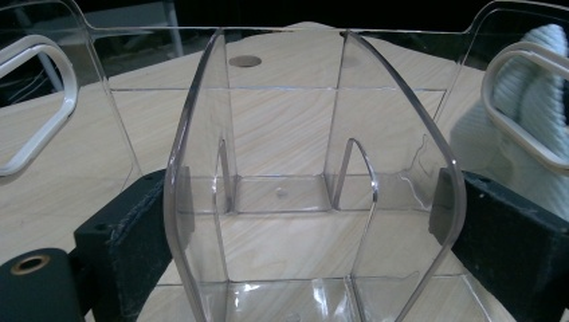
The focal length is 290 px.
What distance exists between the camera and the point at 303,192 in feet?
0.794

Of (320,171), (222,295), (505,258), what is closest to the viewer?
(505,258)

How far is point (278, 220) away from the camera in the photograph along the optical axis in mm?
219

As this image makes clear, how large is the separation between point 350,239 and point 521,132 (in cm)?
11.9

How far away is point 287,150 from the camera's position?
27.2 cm

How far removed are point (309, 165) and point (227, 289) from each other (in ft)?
0.420

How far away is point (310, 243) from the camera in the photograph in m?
0.204

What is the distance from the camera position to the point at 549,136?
0.121m

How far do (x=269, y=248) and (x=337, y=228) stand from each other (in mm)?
53

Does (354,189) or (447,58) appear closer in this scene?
(447,58)

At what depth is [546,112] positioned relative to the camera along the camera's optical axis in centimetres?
12.3

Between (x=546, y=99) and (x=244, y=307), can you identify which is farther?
(x=244, y=307)

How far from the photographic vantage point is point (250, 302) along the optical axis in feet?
0.569

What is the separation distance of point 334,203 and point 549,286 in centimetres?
17.0

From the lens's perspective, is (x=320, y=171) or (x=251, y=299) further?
(x=320, y=171)

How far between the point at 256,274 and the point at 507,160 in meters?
0.158

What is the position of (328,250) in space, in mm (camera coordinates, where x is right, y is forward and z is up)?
(30, 200, -61)

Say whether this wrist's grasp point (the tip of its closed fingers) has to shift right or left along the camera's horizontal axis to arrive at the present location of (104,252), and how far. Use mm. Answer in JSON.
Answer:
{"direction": "left", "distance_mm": 46}

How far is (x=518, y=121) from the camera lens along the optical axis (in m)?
0.143

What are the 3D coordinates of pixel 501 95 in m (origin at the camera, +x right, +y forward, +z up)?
(0.118, 0.157, 0.036)

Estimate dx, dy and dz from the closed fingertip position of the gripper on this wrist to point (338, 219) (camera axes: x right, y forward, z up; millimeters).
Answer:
(32, 108, -37)

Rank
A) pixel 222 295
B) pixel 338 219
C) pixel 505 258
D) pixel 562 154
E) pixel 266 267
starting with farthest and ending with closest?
1. pixel 338 219
2. pixel 266 267
3. pixel 222 295
4. pixel 562 154
5. pixel 505 258

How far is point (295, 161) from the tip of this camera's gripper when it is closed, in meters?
0.152

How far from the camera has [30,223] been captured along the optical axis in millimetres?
218

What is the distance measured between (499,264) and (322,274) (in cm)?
12.9

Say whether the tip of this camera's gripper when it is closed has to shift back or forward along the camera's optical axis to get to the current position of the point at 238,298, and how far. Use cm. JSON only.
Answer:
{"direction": "forward", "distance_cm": 6.2}

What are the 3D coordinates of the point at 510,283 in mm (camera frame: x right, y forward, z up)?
(54, 69, -29)
